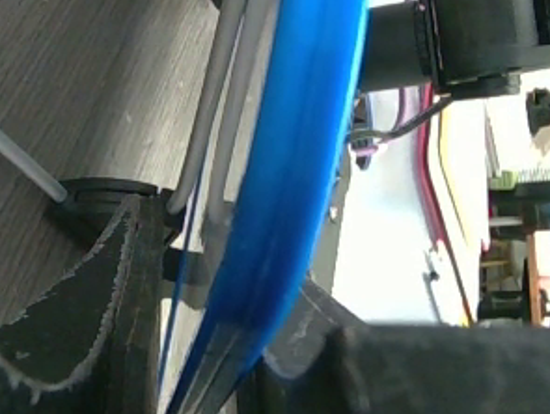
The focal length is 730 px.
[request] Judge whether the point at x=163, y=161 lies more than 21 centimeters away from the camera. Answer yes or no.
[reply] yes
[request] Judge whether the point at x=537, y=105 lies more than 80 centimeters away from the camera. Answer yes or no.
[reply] yes
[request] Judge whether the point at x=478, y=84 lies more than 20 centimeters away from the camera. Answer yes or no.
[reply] yes
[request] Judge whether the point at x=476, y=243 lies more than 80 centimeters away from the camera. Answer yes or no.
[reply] yes
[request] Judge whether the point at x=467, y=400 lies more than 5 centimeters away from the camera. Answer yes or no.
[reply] no
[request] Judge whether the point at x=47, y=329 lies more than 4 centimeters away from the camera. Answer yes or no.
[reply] yes
